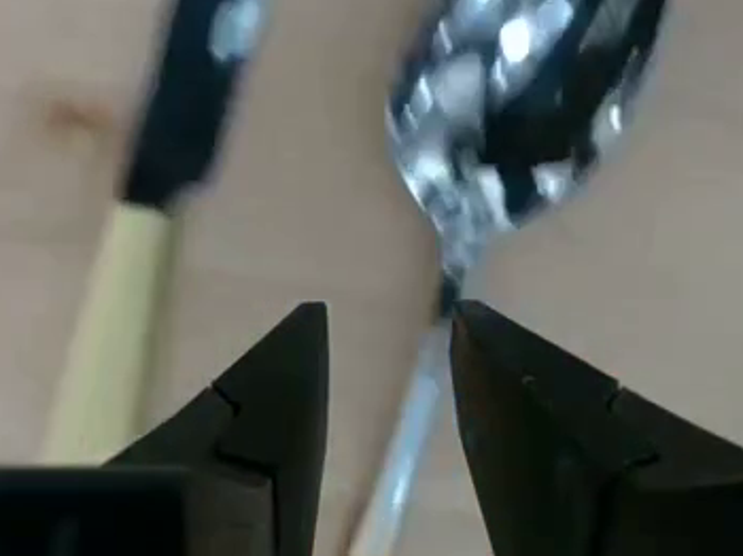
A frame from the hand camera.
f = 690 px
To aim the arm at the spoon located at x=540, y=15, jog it 2.8cm to the right and 4.5cm up.
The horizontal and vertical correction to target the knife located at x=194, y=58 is 3.5cm to the left and 3.7cm up.
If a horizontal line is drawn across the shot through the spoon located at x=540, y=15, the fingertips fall below it.
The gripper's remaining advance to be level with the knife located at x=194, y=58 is 3.7cm.
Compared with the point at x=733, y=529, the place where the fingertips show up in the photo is higher.
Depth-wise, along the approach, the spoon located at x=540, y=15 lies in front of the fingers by 2.8cm.
